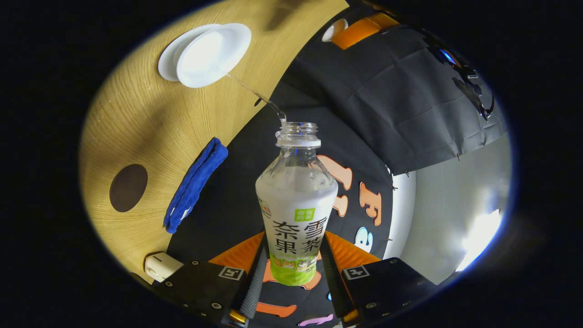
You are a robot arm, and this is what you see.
<question>In terms of depth, which comes first from the camera: the surface at column 275, row 99 or the surface at column 285, row 189?</question>
<answer>the surface at column 285, row 189</answer>
<question>In terms of depth, which comes first from the camera: the surface at column 340, row 262 or the surface at column 298, row 110?</question>
<answer>the surface at column 340, row 262</answer>
<question>Find the distance between the surface at column 348, row 266 and the camera.</question>
<answer>approximately 6.8 centimeters</answer>
<question>Say the depth of the surface at column 237, row 260.</question>
<answer>approximately 7.6 centimeters</answer>
<question>Quick one: depth of the surface at column 269, row 215?</question>
<answer>approximately 8.2 centimeters</answer>
<question>What's the straight distance from the surface at column 269, row 215 over to the surface at column 275, row 99?</question>
<answer>approximately 79.5 centimeters</answer>
